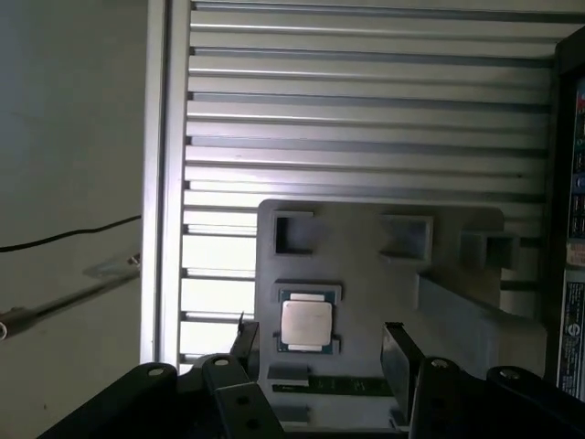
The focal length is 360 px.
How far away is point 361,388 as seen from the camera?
1.011 feet

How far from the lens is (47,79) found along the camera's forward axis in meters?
1.150

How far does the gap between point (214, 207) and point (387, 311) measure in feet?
0.591

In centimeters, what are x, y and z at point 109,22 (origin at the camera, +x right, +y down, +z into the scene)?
(-58.6, -64.2, 113.8)

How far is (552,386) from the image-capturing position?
0.314 feet

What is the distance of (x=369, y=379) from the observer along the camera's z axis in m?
0.321

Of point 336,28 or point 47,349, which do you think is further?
point 47,349

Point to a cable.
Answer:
(65, 235)

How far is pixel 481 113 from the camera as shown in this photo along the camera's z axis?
12.53 inches

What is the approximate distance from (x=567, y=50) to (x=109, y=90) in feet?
3.988

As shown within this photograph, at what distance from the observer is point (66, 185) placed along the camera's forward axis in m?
1.160

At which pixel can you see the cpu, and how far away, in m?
(305, 323), 0.306 m

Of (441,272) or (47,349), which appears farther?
(47,349)

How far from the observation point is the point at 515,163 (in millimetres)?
319

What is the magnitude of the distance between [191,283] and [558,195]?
0.326 meters

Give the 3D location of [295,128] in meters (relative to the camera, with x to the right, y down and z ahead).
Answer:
(0.002, -0.085, 0.322)

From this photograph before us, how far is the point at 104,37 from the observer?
114.1cm

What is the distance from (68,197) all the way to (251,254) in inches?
42.95
